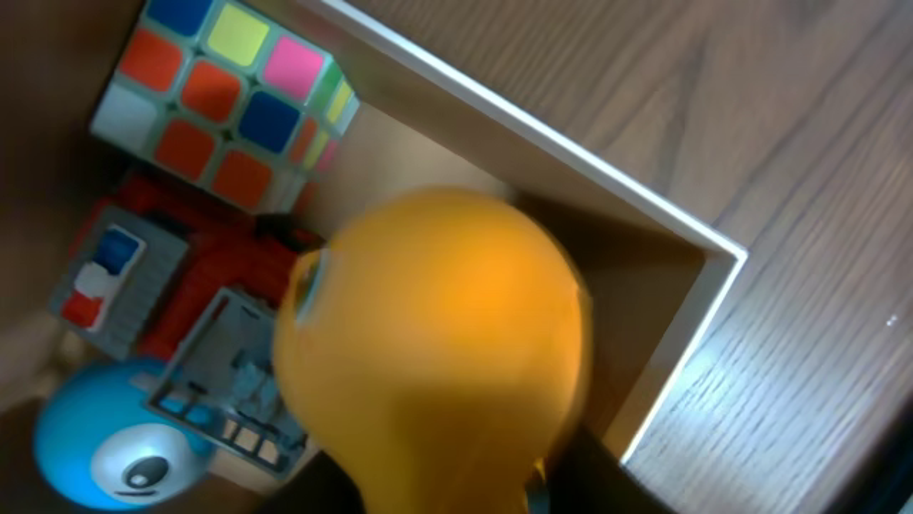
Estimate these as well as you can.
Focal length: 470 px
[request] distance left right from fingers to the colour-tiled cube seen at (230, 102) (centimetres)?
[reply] left by 6.9 cm
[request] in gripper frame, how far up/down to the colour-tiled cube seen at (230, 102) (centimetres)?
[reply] up by 5.3 cm
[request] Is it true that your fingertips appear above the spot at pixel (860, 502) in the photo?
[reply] yes
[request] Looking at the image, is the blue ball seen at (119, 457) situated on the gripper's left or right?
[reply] left
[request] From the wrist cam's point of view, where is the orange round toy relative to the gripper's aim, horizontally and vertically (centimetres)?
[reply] left by 0.3 cm; up by 2.9 cm
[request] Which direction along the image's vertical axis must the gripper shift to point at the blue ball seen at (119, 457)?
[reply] down
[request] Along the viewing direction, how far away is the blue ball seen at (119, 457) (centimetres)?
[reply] 14.7 cm
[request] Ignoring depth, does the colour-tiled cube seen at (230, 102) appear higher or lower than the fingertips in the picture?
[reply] higher
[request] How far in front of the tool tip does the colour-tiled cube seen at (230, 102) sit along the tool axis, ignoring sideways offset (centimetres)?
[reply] 7.5 cm
